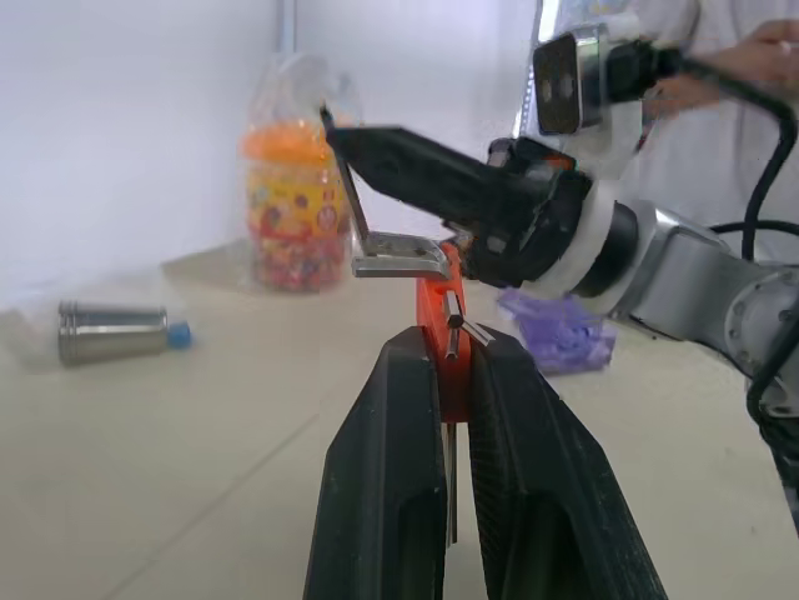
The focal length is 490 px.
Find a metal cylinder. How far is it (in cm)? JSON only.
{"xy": [95, 334], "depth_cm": 44.6}
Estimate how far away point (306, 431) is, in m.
0.413
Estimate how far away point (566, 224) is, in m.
0.211
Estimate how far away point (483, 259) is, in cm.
21.5
